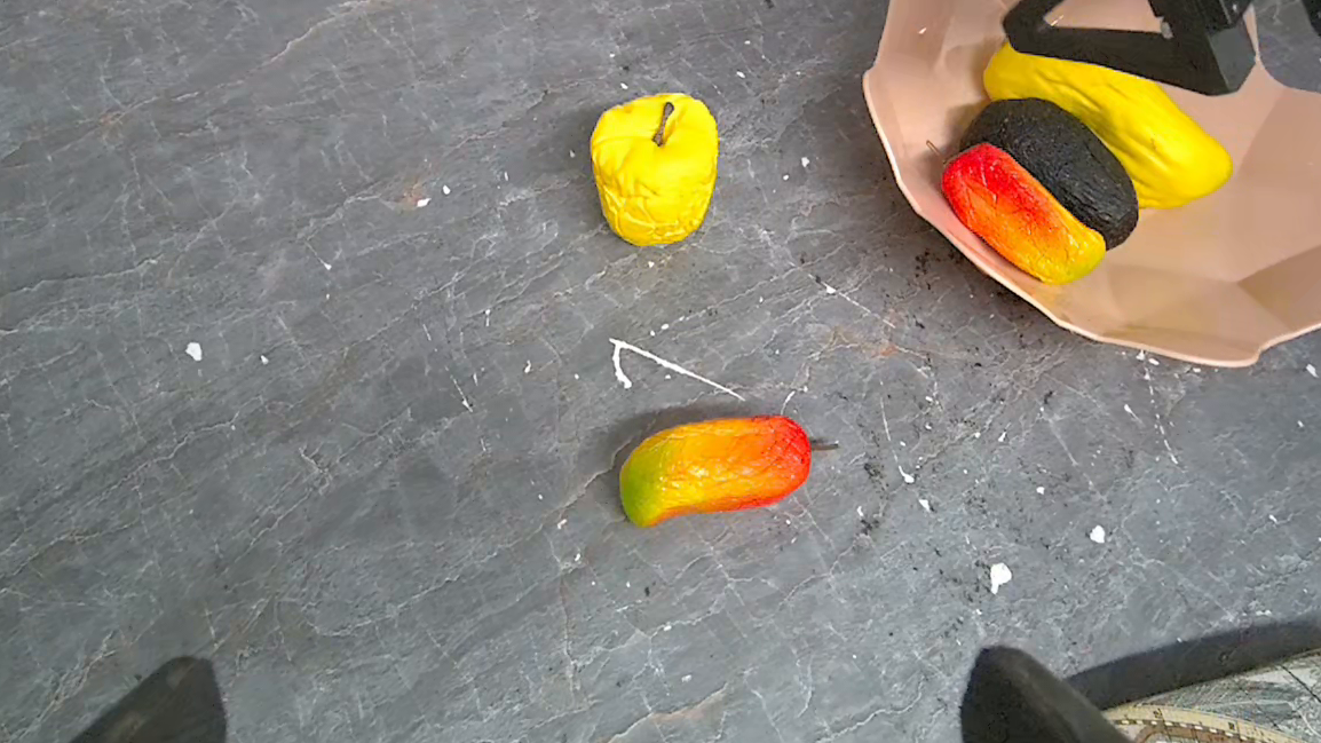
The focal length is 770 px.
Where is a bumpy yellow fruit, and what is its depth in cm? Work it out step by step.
Position in the image: (653, 143)
Edges: (596, 180), (716, 160)
Size in the image = √((716 − 596)² + (180 − 160)²) = 122 px
True size ≈ 5.8 cm
Depth = focal length × true size ÷ size in the image = 770 × 5.8 ÷ 122 = 36.6 cm
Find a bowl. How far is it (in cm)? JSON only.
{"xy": [1249, 267], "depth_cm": 39.2}
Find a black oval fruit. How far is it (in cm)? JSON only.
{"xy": [1050, 143], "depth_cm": 38.4}
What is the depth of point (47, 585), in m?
0.320
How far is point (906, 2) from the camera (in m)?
0.439
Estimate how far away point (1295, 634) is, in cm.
32.6
